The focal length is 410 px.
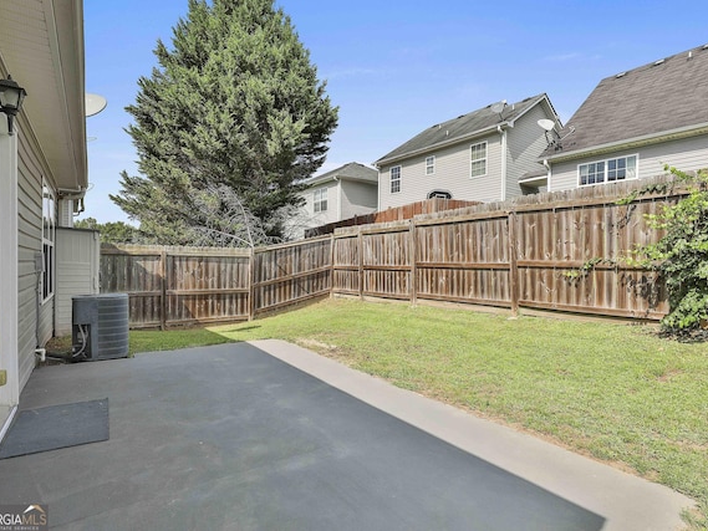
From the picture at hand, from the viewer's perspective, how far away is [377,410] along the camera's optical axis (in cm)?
359

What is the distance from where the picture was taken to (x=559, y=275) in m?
6.55

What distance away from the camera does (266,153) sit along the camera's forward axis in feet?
51.4

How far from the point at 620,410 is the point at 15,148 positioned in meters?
5.84

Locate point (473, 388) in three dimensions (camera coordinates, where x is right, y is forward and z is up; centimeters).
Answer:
(120, 408, -124)

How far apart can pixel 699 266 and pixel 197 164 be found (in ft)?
51.9

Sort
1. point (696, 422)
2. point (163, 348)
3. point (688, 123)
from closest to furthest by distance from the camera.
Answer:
point (696, 422)
point (163, 348)
point (688, 123)

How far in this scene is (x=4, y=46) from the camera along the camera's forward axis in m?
3.18

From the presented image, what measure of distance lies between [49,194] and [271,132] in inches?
362

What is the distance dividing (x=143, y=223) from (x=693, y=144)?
1903 cm

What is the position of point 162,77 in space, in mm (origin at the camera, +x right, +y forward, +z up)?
(-8314, 18064, 8170)

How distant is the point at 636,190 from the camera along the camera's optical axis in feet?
18.4

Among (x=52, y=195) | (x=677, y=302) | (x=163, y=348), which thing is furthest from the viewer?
(x=52, y=195)

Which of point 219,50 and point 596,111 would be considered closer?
point 596,111

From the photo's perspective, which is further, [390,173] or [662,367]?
[390,173]

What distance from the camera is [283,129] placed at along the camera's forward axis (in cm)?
1521

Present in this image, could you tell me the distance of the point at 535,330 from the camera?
6.10 meters

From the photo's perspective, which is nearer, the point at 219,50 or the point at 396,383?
the point at 396,383

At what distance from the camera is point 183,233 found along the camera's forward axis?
16180mm

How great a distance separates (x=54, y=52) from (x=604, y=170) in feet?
42.4

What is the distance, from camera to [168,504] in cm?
218

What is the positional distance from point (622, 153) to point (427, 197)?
7.56 m

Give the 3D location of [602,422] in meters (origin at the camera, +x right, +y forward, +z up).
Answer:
(1.96, 3.15, -1.23)
